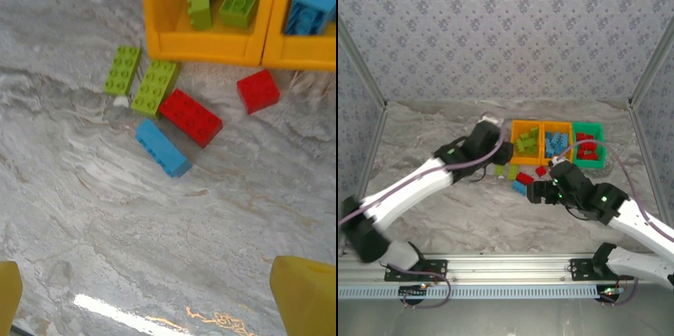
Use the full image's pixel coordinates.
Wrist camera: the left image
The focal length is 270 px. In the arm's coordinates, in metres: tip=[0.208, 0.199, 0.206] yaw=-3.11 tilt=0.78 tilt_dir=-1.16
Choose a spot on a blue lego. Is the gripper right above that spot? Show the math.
Blue lego: at (161, 147)
Going straight down, the gripper lands at: (212, 253)
Gap right in the image ≈ -0.038 m
Gap up in the image ≈ 0.103 m
Image right, in the arm's axes = (cos(yaw), sin(yaw)) = (cos(-3.11), sin(-3.11)) = (-1.000, -0.032)
Image up, in the arm's axes = (-sin(yaw), cos(yaw)) = (0.032, -1.000)
Move = gap right × image right + gap up × image up = -0.038 × (-1.000, -0.032) + 0.103 × (0.032, -1.000) = (0.041, -0.102) m
New position = tip + move = (0.208, 0.199) + (0.041, -0.102) = (0.249, 0.097) m
Length of the move = √(0.041² + (-0.102)²) = 0.110 m
Lined up (within 0.02 m)? 0.110 ≥ 0.02, so no
